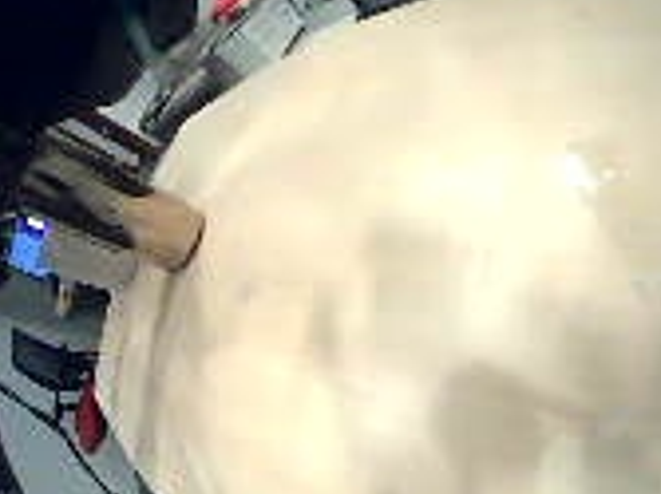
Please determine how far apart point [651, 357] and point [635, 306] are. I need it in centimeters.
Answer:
approximately 2 centimeters
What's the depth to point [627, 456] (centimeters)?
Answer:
approximately 6 centimeters
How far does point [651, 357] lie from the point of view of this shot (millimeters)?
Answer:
approximately 74 millimeters
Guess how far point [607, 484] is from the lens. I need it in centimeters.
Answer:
approximately 6 centimeters
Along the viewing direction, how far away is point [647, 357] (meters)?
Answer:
approximately 0.08 meters
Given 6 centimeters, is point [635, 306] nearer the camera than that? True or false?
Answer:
false
